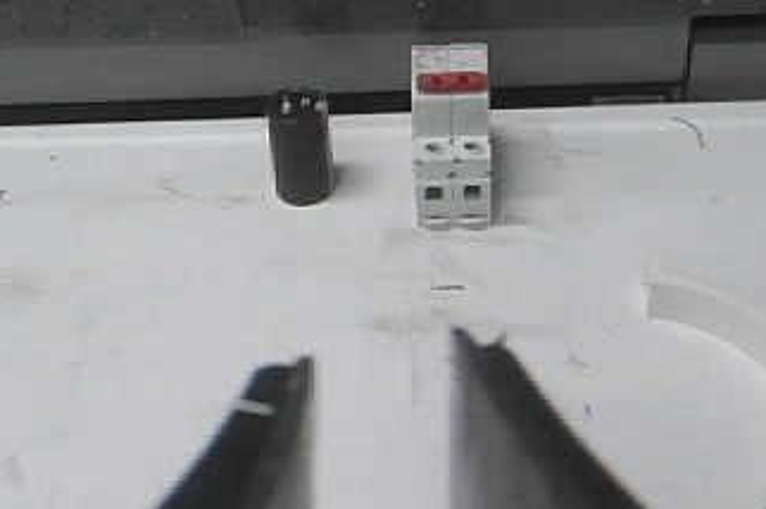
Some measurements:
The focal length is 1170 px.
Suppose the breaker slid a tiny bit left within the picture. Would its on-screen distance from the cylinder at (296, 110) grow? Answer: no
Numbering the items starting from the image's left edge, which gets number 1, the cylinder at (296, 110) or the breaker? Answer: the cylinder
